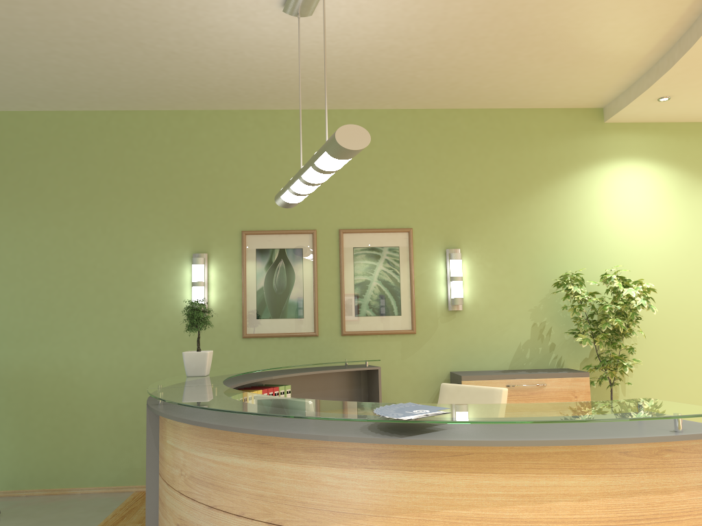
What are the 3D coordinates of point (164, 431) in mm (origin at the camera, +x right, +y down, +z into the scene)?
(-885, 804, 2892)

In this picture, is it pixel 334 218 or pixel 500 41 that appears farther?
pixel 334 218

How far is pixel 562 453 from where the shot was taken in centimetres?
193

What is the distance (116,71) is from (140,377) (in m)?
2.65

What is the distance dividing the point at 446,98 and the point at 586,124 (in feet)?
4.84

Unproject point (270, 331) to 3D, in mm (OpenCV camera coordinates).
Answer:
(-743, 636, 5610)

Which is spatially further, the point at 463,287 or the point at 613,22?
the point at 463,287

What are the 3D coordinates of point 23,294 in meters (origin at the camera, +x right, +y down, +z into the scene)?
(-2.98, 0.28, 5.53)

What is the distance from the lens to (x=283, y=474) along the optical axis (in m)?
2.20

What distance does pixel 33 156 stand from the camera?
5657 mm

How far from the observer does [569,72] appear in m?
5.12

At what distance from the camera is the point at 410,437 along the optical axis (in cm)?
197

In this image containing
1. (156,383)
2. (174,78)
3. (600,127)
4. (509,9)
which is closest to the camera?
(156,383)

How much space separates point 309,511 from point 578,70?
4.36 meters

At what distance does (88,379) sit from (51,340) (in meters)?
0.49

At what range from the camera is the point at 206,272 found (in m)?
5.61

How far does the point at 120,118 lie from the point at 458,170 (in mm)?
3247

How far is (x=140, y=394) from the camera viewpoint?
216 inches

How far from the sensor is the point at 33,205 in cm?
561

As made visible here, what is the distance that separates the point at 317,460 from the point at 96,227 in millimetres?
4269

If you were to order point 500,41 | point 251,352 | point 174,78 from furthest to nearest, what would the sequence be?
point 251,352, point 174,78, point 500,41

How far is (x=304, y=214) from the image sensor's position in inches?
226

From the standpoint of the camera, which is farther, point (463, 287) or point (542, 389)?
point (463, 287)
